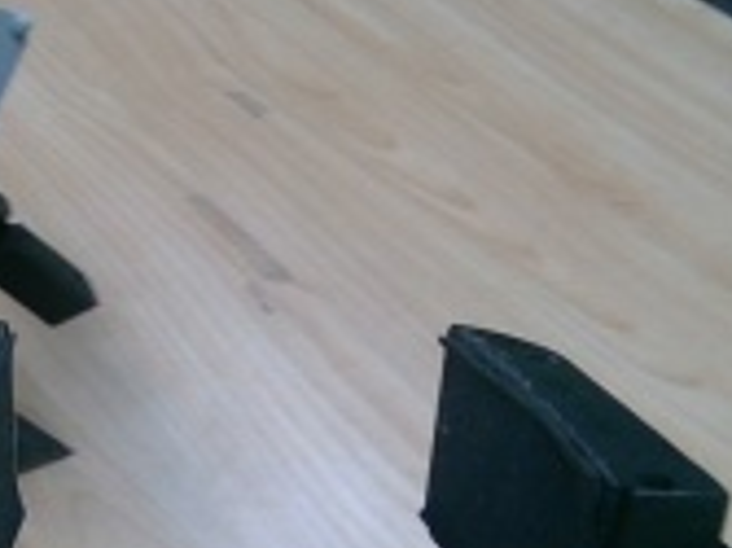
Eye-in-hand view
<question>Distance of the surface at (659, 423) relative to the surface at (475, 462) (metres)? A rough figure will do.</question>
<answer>0.30 m.</answer>
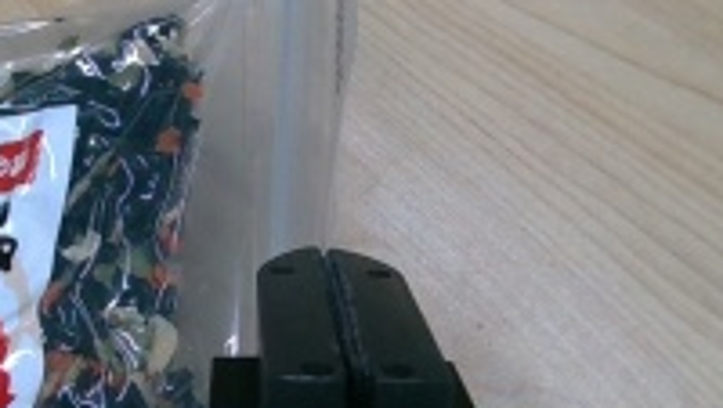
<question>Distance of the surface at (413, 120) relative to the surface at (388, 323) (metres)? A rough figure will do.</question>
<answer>0.12 m.</answer>
